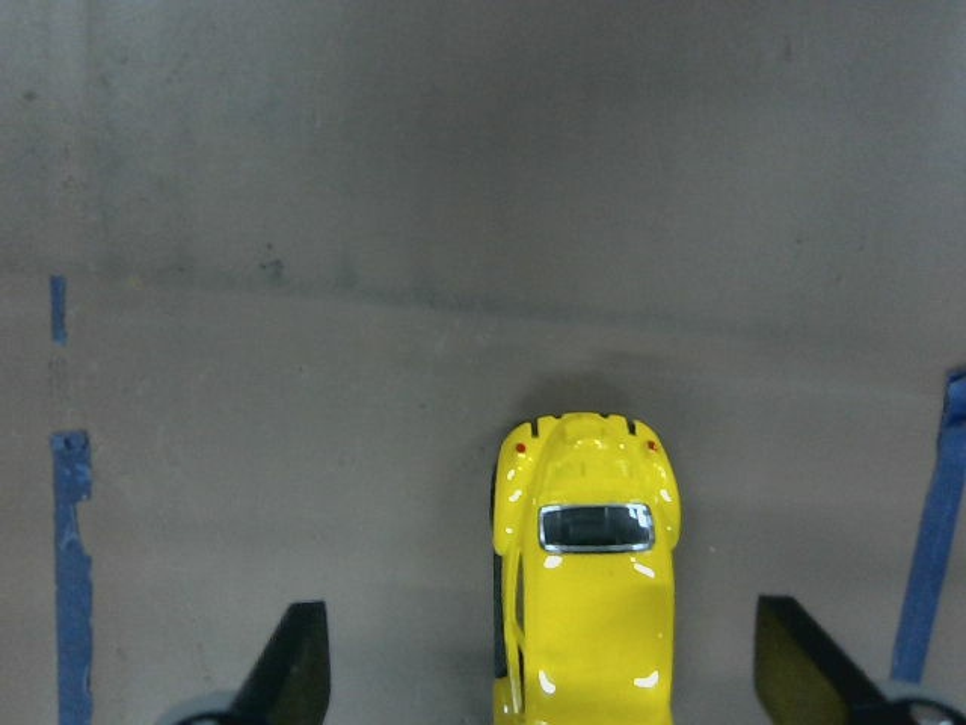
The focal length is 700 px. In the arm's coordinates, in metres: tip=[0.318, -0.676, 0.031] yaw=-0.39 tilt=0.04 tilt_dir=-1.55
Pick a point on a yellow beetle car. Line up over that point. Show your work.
Yellow beetle car: pixel (587, 604)
Going straight down, the gripper lands at: (539, 620)
Gap right in the image ≈ 0.011 m
Gap up in the image ≈ 0.005 m
Image right, in the arm's axes = (cos(yaw), sin(yaw)) = (cos(-0.39), sin(-0.39)) = (0.925, -0.380)
Image up, in the arm's axes = (-sin(yaw), cos(yaw)) = (0.380, 0.925)
Move = gap right × image right + gap up × image up = 0.011 × (0.925, -0.380) + 0.005 × (0.380, 0.925) = (0.012, 0.000) m
Goal = tip + move = (0.318, -0.676) + (0.012, 0.000) = (0.330, -0.676) m
Distance to move = √(0.012² + 0.000²) = 0.012 m
Lined up already (within 0.02 m)? 0.012 < 0.02, so yes
